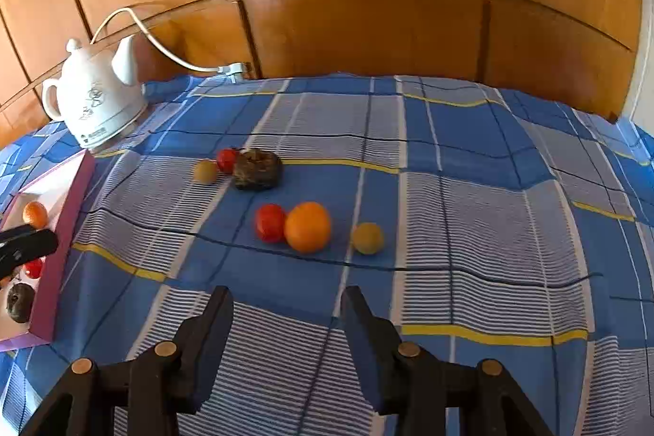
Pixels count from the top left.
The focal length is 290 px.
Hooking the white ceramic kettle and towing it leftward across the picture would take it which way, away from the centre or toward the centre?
away from the centre

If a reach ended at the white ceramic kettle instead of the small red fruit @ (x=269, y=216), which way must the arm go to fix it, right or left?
right

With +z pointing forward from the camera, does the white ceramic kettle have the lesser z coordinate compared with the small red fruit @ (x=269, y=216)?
no

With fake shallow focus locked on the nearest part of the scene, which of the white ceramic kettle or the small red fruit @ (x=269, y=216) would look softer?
the white ceramic kettle

